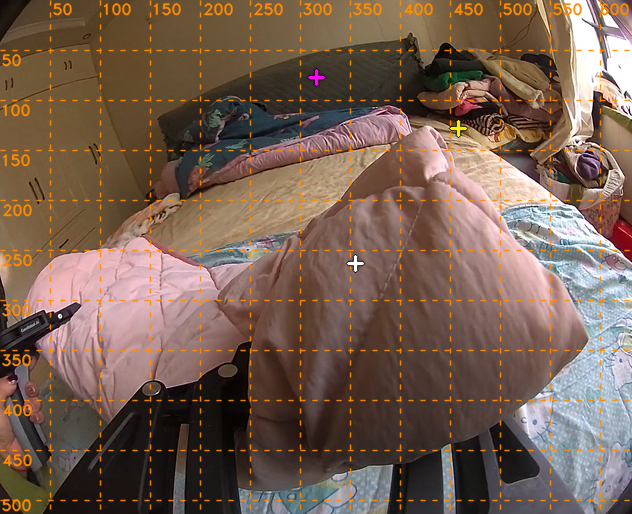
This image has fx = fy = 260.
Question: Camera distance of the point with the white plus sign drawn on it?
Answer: around 6.3 cm

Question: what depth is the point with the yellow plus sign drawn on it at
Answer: around 108.5 cm

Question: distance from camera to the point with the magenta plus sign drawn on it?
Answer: around 148.1 cm

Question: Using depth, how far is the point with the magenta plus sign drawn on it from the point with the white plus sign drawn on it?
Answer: around 189.8 cm

